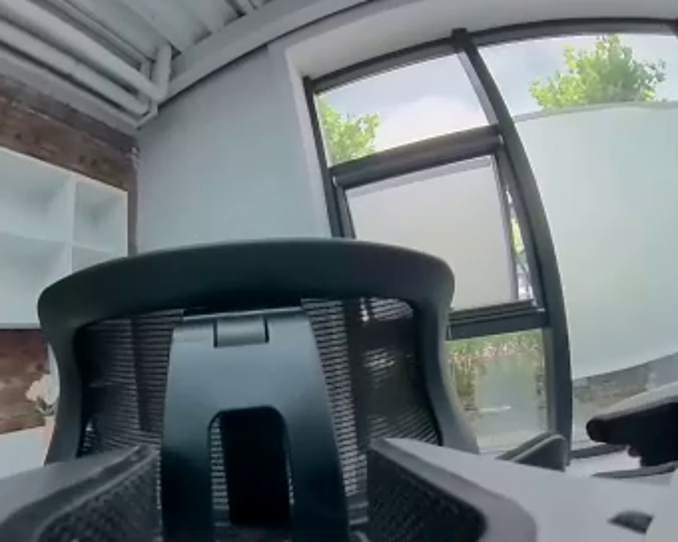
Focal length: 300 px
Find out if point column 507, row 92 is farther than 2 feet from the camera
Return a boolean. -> true
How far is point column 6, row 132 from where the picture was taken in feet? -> 2.7 feet
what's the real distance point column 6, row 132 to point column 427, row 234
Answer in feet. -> 7.0 feet
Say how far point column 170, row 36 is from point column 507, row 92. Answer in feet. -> 6.3 feet
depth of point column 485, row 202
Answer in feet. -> 4.9 feet
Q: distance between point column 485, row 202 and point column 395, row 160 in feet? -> 1.6 feet
